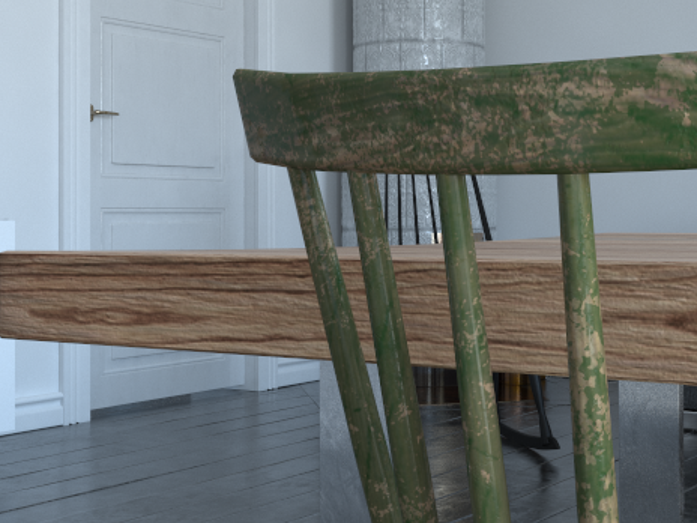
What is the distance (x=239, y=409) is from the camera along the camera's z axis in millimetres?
5164

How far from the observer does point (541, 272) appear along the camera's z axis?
0.72 m

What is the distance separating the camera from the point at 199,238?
5.49 m

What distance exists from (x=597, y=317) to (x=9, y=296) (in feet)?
1.73

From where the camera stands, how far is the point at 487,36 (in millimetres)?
6199

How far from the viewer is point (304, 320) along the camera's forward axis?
0.82 m

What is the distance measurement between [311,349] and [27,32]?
4137 millimetres

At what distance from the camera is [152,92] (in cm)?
527

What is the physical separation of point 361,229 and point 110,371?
457cm

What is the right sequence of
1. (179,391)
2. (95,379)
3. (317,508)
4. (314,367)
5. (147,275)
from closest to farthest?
(147,275) → (317,508) → (95,379) → (179,391) → (314,367)

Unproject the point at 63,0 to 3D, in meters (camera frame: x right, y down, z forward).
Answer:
(-1.01, -0.93, 4.80)

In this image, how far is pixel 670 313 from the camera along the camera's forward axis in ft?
2.21

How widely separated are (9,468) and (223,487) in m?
0.74

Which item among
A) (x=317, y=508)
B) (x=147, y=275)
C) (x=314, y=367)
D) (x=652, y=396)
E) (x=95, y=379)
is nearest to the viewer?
(x=147, y=275)

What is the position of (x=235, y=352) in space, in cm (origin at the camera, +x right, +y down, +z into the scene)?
(-7, 6, 85)

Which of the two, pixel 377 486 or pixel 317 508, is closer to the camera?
pixel 377 486

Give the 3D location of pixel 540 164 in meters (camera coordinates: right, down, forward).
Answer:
(0.08, -0.04, 0.58)

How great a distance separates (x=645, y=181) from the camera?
5.74 metres

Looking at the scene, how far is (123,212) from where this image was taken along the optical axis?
5169 millimetres

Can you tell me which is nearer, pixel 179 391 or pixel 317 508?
pixel 317 508

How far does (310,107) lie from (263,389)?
5.07 metres

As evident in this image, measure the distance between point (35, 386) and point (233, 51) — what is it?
168cm

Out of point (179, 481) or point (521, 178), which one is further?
point (521, 178)
